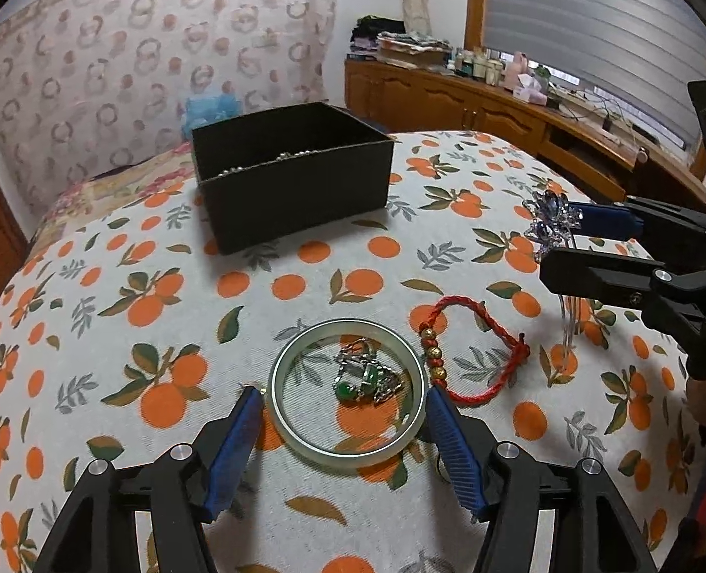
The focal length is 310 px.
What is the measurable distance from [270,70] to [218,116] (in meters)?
0.46

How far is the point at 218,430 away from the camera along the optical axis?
0.08m

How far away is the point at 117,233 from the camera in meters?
0.21

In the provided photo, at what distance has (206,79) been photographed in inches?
56.67

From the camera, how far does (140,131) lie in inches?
54.54

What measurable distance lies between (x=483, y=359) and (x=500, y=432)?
40 millimetres

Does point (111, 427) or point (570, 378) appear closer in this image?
point (111, 427)

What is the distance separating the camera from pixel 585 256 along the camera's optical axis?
3.41 inches

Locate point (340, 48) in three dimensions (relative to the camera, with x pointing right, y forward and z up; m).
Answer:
(-0.079, 1.728, 1.730)

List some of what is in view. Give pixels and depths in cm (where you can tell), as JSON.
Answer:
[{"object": "red braided bracelet", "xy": [475, 355]}, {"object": "wooden dresser", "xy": [495, 108], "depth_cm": 111.6}, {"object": "pale jade bangle", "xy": [346, 395]}, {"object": "green-stone silver pendant", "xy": [362, 377], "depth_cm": 13.5}]

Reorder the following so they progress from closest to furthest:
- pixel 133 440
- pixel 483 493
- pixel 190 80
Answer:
pixel 483 493
pixel 133 440
pixel 190 80

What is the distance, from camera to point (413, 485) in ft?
0.34

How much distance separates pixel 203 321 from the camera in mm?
155

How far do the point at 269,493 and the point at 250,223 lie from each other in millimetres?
151

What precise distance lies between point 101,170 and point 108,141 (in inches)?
7.90

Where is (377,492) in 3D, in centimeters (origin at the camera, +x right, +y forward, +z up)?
(1.1, 10.2, -8.2)

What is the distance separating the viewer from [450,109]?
1329 mm

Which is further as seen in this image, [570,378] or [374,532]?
[570,378]
